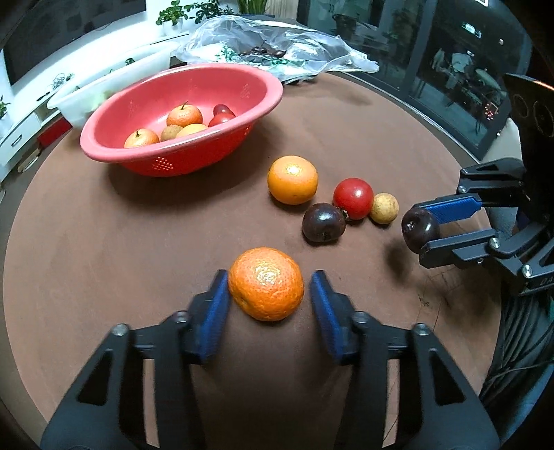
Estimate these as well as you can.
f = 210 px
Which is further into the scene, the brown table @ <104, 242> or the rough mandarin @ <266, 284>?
brown table

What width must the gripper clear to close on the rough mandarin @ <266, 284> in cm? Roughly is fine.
4

